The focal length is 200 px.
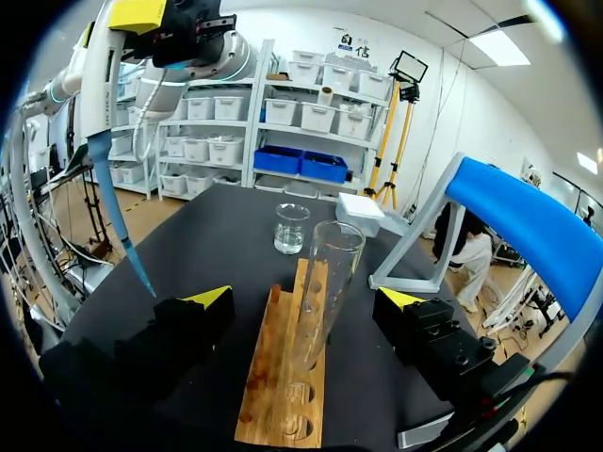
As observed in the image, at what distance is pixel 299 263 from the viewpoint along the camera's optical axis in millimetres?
242

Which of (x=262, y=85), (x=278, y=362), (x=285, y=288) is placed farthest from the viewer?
(x=262, y=85)

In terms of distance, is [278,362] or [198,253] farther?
[198,253]

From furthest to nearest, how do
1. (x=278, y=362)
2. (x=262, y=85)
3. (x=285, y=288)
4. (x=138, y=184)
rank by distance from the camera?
(x=138, y=184), (x=262, y=85), (x=285, y=288), (x=278, y=362)

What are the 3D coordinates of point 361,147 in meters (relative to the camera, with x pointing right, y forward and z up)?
(0.649, 2.147, 0.844)

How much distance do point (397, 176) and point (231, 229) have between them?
90.20 inches

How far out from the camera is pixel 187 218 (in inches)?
17.01

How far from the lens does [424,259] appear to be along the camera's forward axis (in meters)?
0.441

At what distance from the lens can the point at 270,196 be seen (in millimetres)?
645

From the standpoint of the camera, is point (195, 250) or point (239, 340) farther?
point (195, 250)

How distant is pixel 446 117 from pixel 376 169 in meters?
1.512

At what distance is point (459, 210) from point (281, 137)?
218.5cm

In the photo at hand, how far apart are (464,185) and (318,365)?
0.274m

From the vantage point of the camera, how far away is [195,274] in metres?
0.290

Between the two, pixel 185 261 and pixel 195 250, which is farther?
pixel 195 250

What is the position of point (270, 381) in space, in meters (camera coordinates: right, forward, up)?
(-0.037, 0.156, -0.172)

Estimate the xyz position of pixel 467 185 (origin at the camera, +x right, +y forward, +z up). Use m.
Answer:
(0.217, 0.197, 0.047)

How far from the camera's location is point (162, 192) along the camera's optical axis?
1938 millimetres

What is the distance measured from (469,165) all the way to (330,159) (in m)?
2.003

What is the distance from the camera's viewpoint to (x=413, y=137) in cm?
200.7

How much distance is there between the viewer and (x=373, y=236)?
506 mm

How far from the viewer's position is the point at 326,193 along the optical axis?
216.5 centimetres

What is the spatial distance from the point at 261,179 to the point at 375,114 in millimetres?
1432
